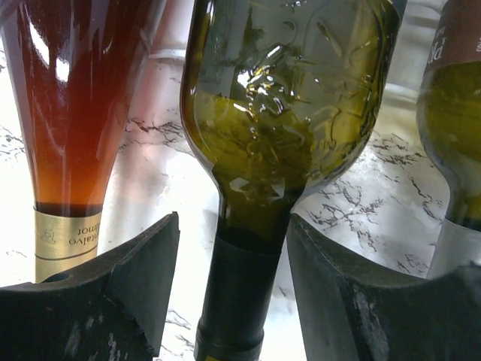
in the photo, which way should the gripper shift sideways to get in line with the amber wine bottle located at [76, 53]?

left

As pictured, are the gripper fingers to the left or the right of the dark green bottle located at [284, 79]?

left

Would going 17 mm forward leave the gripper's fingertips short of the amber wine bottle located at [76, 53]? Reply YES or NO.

YES.

